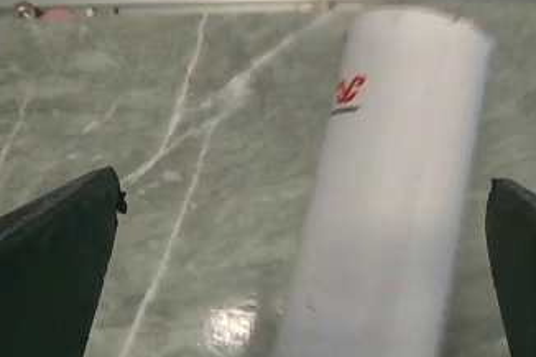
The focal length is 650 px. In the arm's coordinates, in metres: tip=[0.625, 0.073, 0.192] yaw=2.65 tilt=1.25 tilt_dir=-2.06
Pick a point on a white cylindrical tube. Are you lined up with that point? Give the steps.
White cylindrical tube: pixel (355, 351)
Where the gripper would land if lowered vertically: (317, 255)
Error right in the image ≈ 0.014 m
Error up in the image ≈ -0.035 m
Image right, in the arm's axes = (cos(yaw), sin(yaw)) = (cos(2.65), sin(2.65)) = (-0.882, 0.472)
Image up, in the arm's axes = (-sin(yaw), cos(yaw)) = (-0.472, -0.882)
Move = error right × image right + error up × image up = 0.014 × (-0.882, 0.472) + (-0.035) × (-0.472, -0.882) = (0.004, 0.037) m
Goal = tip + move = (0.625, 0.073) + (0.004, 0.037) = (0.629, 0.110) m
Distance to move = √(0.004² + 0.037²) = 0.037 m
Lined up (within 0.02 m)? 0.037 ≥ 0.02, so no
